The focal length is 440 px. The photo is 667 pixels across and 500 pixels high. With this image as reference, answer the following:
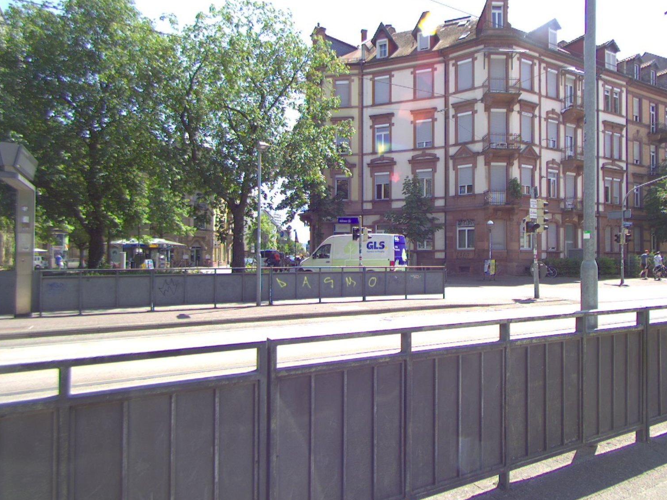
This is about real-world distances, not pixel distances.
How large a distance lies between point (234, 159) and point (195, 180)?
102 inches

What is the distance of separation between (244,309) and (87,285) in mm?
3425

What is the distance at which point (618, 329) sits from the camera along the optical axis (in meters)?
7.99

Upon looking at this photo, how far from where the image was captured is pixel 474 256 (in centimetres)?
2959

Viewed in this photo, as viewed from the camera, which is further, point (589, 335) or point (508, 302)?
point (508, 302)

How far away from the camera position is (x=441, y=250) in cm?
3146

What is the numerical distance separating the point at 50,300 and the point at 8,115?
32.5ft

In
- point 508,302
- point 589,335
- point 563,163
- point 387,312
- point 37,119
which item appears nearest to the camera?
point 589,335

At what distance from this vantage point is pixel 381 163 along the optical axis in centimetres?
3357

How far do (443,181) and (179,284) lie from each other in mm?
24083

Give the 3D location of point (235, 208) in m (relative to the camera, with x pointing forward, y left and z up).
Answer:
(21.03, 4.55, 1.85)

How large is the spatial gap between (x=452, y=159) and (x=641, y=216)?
19.6 metres

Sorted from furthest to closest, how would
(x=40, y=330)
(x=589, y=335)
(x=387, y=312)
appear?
(x=387, y=312) → (x=40, y=330) → (x=589, y=335)

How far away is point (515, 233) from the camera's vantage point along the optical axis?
2941cm

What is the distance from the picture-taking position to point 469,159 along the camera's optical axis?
29939 millimetres

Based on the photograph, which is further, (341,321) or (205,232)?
(205,232)

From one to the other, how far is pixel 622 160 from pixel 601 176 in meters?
3.29

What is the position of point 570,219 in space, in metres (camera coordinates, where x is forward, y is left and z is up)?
(32.23, -18.29, 2.29)

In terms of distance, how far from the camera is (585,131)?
9.86ft

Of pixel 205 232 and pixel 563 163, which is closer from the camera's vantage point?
pixel 563 163

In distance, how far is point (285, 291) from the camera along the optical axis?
12.1m

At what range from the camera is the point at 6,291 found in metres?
9.66

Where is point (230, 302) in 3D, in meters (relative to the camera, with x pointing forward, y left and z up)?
(11.81, 2.67, -1.33)
